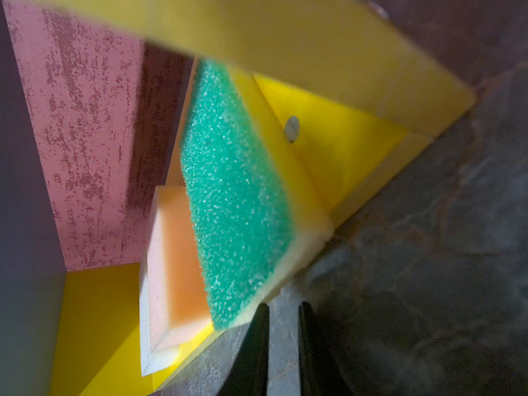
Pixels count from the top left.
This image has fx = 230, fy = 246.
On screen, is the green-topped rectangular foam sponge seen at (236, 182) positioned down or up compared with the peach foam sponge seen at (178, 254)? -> up
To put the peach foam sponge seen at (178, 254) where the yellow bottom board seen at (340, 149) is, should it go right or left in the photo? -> right
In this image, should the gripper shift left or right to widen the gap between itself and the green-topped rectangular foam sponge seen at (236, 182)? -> right
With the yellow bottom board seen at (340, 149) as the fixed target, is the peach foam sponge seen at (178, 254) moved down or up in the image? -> up
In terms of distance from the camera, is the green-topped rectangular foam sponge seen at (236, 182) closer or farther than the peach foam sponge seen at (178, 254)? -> closer
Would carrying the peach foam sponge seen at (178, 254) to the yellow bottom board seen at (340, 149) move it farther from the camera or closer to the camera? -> closer
